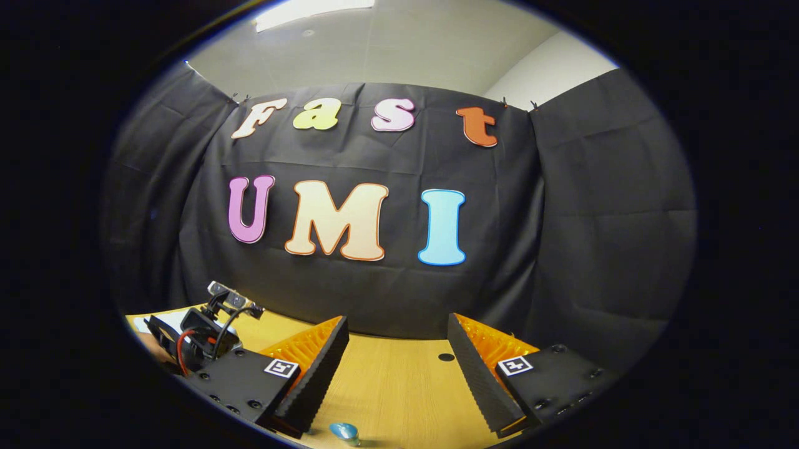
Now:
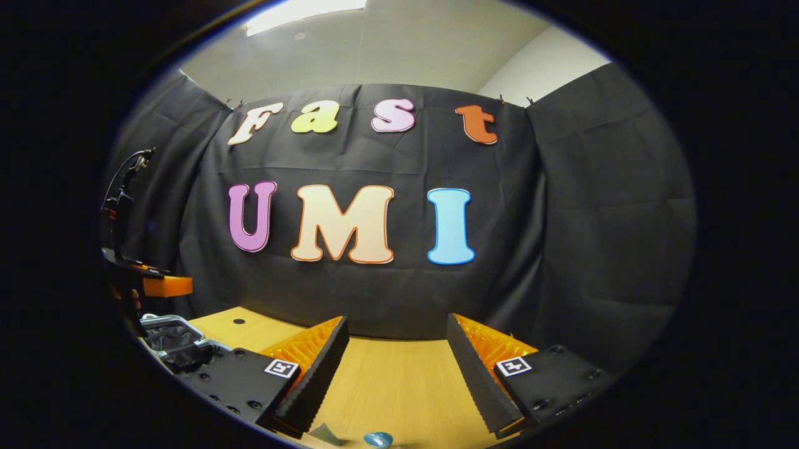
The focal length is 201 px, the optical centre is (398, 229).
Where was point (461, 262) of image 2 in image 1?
[451, 264]
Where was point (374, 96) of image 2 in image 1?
[376, 95]
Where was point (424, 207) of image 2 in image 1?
[417, 207]
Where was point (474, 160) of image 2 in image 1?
[472, 162]
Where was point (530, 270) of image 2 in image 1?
[522, 275]
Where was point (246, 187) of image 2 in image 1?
[246, 180]
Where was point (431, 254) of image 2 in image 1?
[421, 254]
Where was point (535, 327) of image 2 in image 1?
[525, 333]
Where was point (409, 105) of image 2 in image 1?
[410, 105]
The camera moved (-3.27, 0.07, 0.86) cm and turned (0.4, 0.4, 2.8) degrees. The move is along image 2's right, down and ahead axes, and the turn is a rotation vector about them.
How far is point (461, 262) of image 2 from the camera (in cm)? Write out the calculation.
Match in image 1: (451, 264)
Lens distortion: small
Without the rotation = (451, 264) rotated by (-0.4, -0.4, -2.8) degrees = (451, 263)
Parallax in x = 451 - 461 = -10 px
Pixels from centre = 451 - 398 = 53 px
Depth = (focal length * move right - pixels from centre * move ahead) / parallax = (201 * (-3.27) - 53 * 0.86) / (-10) = (-657.27 - 45.58) / (-10) = -702.85 / (-10) = 70.3 cm
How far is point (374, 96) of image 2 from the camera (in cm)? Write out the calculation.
Match in image 1: (376, 95)
Lens distortion: too large to triangulate
Depth by eye ~ 82.2 cm
